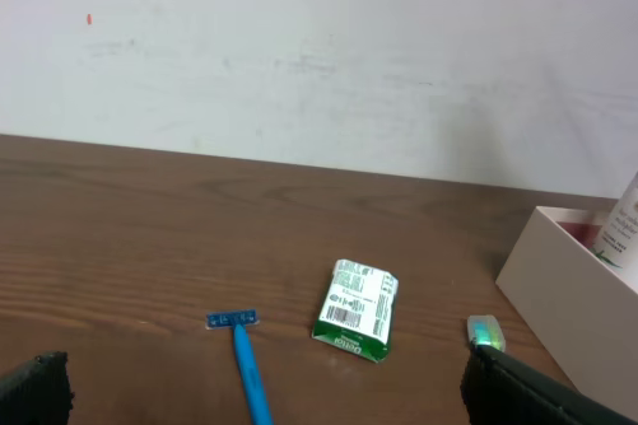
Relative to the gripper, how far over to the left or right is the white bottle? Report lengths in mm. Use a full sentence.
Centering the tool tip on the white bottle calls for a sideways translation of 273 millimetres to the right.

